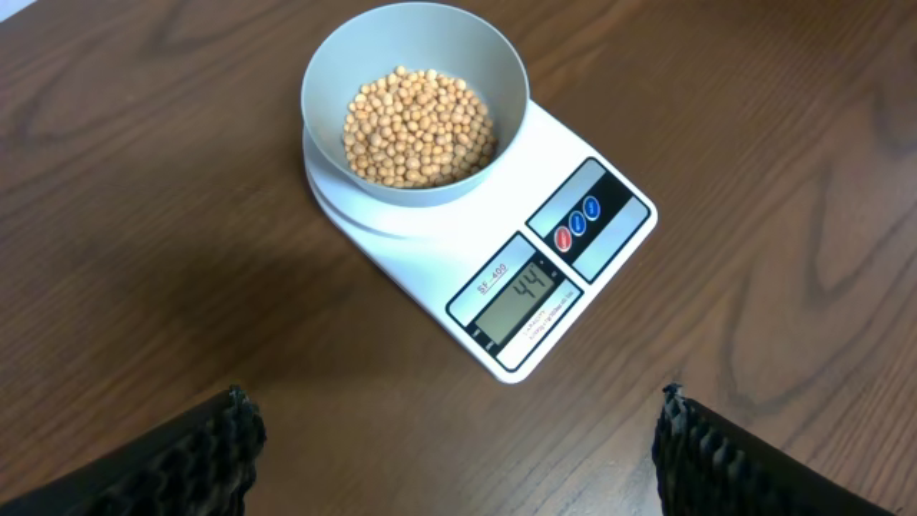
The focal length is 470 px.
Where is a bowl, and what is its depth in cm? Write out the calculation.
Location: (419, 35)
Endpoints: (334, 33), (497, 163)
Apparent size = sqrt((497 - 334)**2 + (163 - 33)**2) = 208 px
True size ~ 11.6 cm
Distance from the camera = focal length * true size / apparent size = 470 * 11.6 / 208 = 26.2 cm
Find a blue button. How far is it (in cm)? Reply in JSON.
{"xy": [591, 202], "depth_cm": 29.9}
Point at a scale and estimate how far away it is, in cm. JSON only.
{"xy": [505, 257], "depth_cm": 28.4}
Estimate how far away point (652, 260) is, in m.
0.308
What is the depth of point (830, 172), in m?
0.333
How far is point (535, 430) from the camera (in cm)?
27.2
